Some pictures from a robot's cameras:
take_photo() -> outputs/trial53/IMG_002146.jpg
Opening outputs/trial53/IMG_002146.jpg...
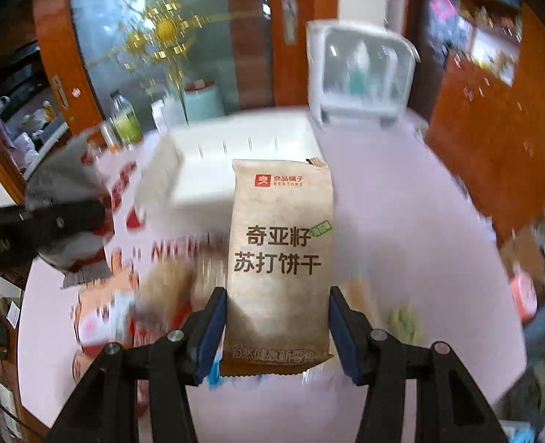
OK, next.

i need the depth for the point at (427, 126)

82.4in.

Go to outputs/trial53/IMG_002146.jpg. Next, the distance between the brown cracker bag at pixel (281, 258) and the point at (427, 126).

116.8in.

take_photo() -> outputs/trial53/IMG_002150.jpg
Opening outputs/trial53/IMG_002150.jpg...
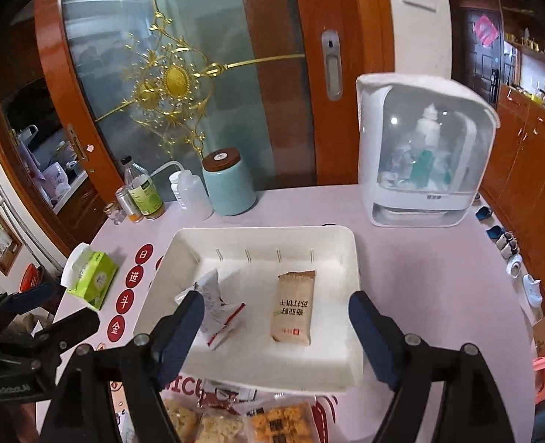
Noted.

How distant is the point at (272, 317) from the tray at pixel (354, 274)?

5.6in.

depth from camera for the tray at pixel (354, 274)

11.5in.

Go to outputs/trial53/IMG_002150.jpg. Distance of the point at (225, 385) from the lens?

10.1in.

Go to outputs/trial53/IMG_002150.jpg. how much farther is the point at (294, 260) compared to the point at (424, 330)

5.4in.

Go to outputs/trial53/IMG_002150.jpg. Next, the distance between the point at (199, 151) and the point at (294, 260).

14.7in.

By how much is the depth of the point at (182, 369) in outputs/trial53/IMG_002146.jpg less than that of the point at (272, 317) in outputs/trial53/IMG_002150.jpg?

10.6in.

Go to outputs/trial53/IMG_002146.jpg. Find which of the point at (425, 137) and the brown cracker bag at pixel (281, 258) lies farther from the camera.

The point at (425, 137).

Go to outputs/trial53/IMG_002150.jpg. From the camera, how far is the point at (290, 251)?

15.5in.

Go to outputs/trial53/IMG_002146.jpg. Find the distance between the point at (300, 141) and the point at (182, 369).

19.6in.

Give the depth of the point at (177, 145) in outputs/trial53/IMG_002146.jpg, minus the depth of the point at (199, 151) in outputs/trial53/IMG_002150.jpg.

-3.1in.

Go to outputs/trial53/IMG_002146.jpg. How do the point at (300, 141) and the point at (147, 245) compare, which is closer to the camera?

The point at (147, 245).

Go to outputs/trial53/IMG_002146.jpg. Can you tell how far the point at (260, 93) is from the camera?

25.5in.

